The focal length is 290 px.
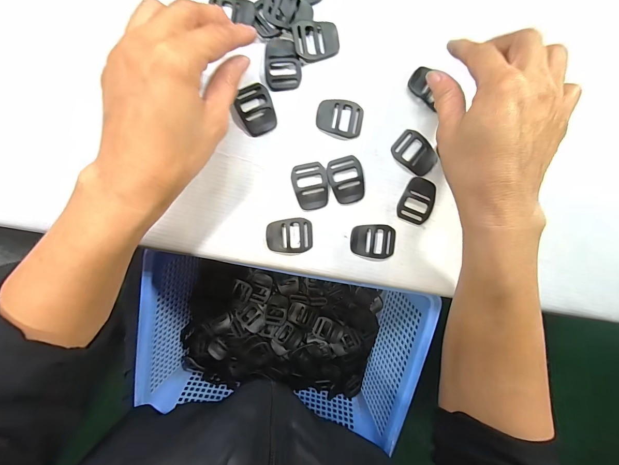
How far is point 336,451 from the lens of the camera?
240 millimetres

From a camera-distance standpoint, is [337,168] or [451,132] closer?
[451,132]

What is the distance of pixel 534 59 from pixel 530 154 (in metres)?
0.060

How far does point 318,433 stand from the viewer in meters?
0.260

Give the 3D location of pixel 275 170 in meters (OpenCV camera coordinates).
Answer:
(-0.029, -0.051, 0.244)

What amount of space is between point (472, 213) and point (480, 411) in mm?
151

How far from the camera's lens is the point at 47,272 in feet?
0.559

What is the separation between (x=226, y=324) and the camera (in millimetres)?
375

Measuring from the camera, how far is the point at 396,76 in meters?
0.247

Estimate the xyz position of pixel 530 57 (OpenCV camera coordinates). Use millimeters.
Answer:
(136, -108, 181)

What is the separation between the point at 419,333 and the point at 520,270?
0.513 feet

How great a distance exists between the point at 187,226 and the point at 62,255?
8.5 centimetres

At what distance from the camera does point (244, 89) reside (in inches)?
9.35

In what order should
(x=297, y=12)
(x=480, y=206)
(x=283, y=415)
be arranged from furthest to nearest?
1. (x=283, y=415)
2. (x=297, y=12)
3. (x=480, y=206)

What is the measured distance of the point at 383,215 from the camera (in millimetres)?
254

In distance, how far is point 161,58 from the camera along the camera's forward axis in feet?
0.485

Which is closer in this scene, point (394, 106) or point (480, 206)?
point (480, 206)

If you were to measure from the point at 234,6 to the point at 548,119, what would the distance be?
0.238 metres

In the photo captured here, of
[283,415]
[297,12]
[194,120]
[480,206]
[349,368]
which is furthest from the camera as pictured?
[349,368]

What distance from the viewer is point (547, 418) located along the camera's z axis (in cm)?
21.3

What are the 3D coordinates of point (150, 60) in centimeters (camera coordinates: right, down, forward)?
(-7.9, -8.6, 14.8)

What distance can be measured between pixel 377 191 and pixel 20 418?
0.287 meters

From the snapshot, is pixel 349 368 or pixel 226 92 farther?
pixel 349 368
